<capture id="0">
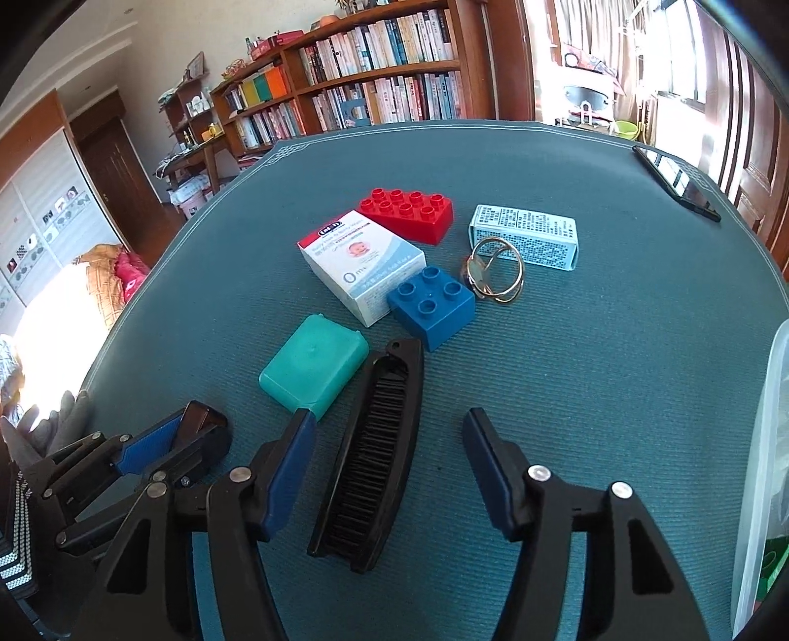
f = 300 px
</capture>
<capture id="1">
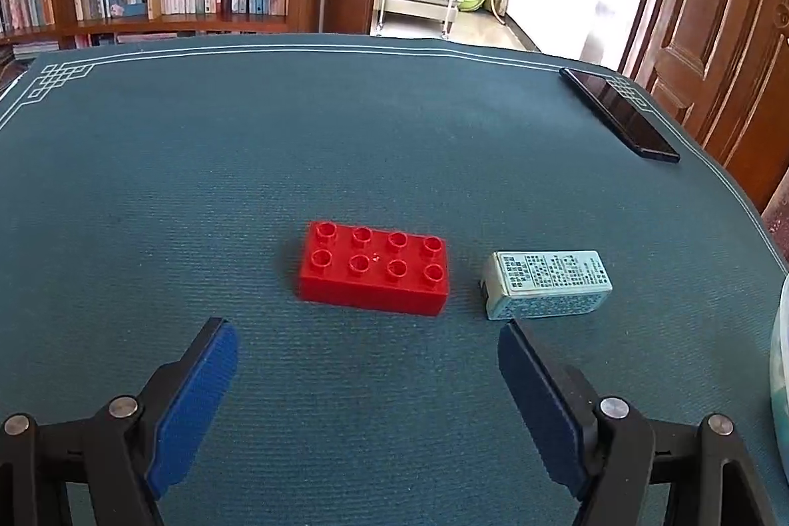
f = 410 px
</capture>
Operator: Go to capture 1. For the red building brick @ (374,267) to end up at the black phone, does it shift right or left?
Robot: right
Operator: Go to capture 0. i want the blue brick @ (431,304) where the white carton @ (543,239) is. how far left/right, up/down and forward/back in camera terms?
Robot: 6.7 cm right, 3.9 cm up, 1.0 cm forward
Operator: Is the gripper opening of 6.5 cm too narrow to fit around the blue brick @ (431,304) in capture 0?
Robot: no
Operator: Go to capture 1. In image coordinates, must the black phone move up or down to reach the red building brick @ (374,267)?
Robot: down
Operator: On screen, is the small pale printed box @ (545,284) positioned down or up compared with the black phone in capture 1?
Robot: down
